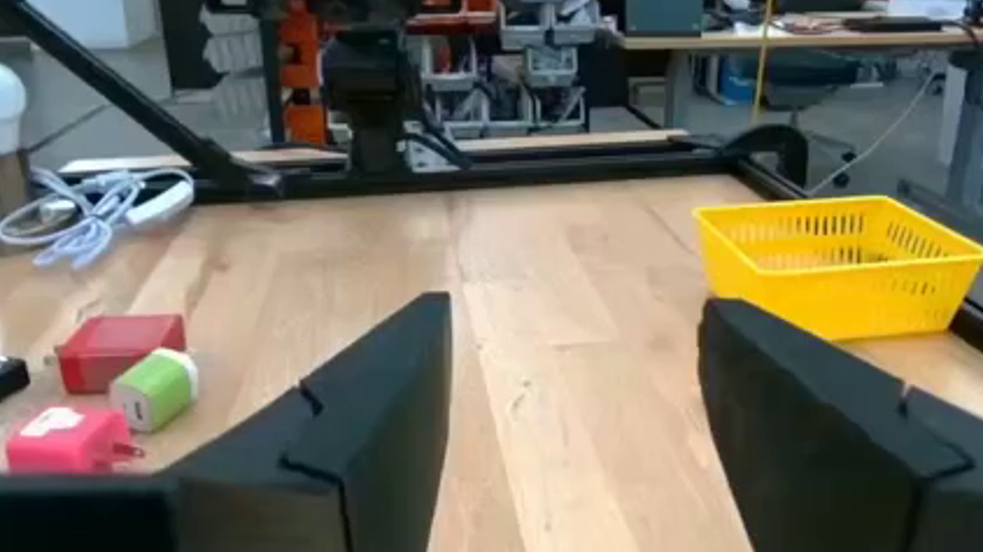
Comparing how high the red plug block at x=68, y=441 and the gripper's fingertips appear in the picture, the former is lower.
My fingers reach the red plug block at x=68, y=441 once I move 0.205 m left, 0.167 m down and 0.178 m forward.
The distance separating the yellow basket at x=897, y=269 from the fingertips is 0.399 m.
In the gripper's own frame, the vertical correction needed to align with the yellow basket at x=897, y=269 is 0.140 m down.
